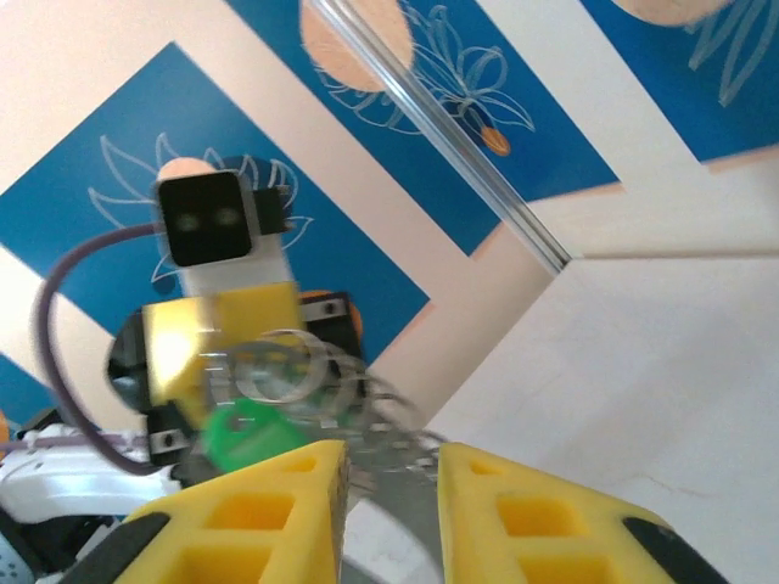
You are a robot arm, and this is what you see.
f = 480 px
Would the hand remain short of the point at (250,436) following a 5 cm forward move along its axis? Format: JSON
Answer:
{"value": false}
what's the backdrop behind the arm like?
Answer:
Cream with blue squares and line-drawn flowers
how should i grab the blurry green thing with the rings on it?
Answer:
Wait till it's still, then grip the green part gently.
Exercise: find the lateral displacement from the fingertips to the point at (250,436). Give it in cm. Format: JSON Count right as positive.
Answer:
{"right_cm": -3.8}
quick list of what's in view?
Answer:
Yellow gripper fingers, a second yellow and black robot gripper with a cable, a green item with metallic-looking rings, a metal strip, a pale surface and a blue patterned backdrop.
